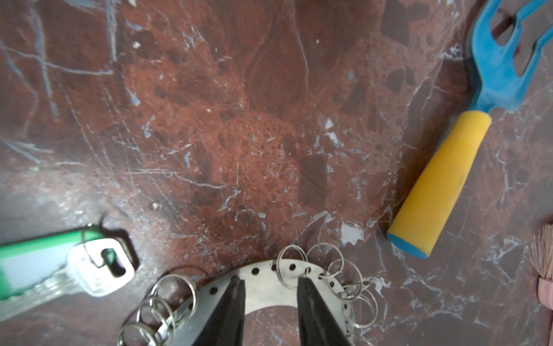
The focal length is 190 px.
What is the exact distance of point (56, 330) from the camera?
87mm

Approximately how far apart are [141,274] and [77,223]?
3.5 centimetres

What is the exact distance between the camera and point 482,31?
136 mm

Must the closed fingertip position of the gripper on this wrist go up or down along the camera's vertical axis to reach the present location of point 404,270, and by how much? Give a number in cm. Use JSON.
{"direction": "down", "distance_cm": 2.1}

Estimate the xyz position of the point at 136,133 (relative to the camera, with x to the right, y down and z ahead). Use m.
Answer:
(-0.060, -0.017, 0.087)

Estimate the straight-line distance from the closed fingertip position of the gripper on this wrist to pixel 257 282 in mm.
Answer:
16

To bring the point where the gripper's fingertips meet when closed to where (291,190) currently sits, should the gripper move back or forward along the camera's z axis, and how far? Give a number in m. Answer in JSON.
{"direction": "forward", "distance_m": 0.019}

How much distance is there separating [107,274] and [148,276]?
0.017m

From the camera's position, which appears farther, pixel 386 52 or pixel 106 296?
pixel 386 52

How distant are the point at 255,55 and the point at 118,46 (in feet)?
0.194

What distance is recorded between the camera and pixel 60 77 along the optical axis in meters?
0.077

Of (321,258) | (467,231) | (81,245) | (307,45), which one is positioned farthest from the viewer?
(467,231)

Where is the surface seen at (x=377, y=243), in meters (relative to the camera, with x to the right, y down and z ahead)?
(0.078, 0.047, 0.142)

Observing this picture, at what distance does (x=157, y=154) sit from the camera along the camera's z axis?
0.091 metres

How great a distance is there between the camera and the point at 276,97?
10.5 centimetres

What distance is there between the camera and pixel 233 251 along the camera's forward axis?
0.108 m

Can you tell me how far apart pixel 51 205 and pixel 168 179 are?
0.045m

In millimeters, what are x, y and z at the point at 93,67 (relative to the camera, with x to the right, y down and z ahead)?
(-72, -41, 79)

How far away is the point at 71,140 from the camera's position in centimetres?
8.0

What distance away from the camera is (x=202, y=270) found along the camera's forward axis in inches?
4.10

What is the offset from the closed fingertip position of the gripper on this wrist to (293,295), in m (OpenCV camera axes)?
(0.013, 0.017, 0.021)

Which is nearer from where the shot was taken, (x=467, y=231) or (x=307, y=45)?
(x=307, y=45)

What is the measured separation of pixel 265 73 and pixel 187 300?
0.118 meters

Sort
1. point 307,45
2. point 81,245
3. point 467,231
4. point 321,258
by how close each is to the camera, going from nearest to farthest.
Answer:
point 81,245, point 307,45, point 321,258, point 467,231

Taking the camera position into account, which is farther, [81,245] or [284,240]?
[284,240]

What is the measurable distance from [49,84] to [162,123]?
4.0 centimetres

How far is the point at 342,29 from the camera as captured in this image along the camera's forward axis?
111 mm
